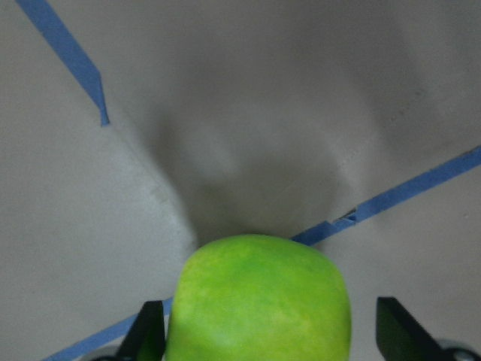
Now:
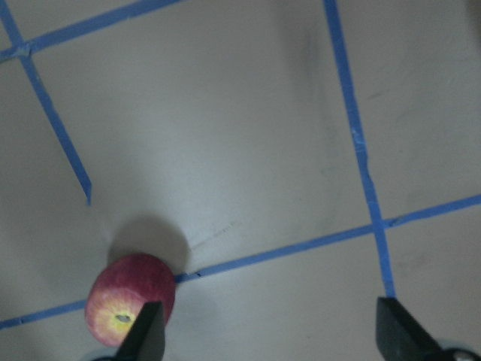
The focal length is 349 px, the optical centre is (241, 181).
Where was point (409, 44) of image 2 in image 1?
out of view
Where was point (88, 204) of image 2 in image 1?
[107, 124]
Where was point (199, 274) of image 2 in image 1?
[353, 219]
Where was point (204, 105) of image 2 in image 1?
out of view
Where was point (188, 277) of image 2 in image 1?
[335, 227]
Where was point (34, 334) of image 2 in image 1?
out of view
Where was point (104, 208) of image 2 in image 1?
[141, 125]
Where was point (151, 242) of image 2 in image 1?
[251, 175]
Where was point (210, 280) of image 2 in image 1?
[377, 225]
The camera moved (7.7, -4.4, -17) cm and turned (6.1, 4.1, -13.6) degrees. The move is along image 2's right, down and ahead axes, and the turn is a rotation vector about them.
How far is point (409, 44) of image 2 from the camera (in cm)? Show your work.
Same point in image 1: out of view, so can't triangulate
Estimated depth ≈ 26.8 cm
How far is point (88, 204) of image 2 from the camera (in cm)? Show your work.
Same point in image 1: (107, 124)
Lens distortion: small
Without the rotation = (107, 124) rotated by (-6.1, -4.1, 13.6) degrees = (93, 127)
Shift in y = 127 - 204 = -77 px
Pixels from centre = 127 - 181 = -54 px
Depth = (focal length · move down - pixels from centre · move ahead) / shift = (349 · (-4.4) - (-54) · (-17)) / (-77) = (-1535.6 - 918) / (-77) = -2453.6 / (-77) = 31.9 cm
